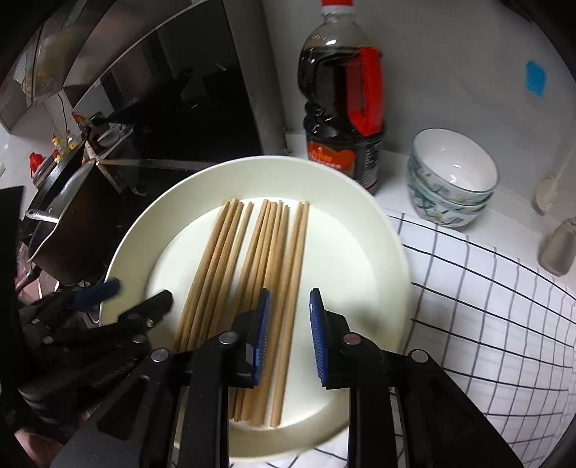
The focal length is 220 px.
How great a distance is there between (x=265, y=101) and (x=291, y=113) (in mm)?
67

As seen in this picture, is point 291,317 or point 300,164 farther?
point 300,164

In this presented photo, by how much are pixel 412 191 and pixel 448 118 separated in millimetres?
131

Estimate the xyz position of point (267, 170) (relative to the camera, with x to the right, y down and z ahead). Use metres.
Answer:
(-0.026, -0.088, 0.250)

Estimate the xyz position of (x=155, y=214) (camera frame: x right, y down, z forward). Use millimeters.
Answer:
(-165, -39, 237)

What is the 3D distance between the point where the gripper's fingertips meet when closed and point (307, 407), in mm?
103

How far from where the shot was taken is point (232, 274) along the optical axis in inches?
9.10

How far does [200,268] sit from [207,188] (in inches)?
4.03

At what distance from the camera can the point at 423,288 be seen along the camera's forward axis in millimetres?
209

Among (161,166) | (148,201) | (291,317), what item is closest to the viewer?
(291,317)

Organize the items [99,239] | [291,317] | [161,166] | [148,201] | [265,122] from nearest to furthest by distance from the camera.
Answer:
[291,317], [99,239], [265,122], [148,201], [161,166]

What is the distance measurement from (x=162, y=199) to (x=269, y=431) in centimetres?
27.3

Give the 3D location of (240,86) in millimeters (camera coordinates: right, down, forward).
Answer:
(-64, -207, 230)

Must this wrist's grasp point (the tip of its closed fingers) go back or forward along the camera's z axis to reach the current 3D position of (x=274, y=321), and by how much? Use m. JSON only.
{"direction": "forward", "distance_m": 0.065}

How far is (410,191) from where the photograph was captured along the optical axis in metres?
0.244

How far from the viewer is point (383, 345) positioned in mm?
143

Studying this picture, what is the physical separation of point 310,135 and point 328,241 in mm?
126

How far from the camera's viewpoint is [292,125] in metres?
0.348

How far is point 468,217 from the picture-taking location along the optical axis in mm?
195

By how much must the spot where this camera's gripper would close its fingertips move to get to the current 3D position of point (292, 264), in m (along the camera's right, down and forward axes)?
(0.002, -0.018, 0.097)

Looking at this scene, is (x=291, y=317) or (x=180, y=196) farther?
(x=180, y=196)

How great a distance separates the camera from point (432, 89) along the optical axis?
0.190 meters

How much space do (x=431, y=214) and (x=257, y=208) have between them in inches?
8.42

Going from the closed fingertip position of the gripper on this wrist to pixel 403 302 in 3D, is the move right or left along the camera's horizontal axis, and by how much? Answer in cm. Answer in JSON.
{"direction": "right", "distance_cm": 7.7}

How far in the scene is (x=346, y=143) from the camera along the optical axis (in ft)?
0.715

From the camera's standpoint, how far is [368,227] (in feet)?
0.650
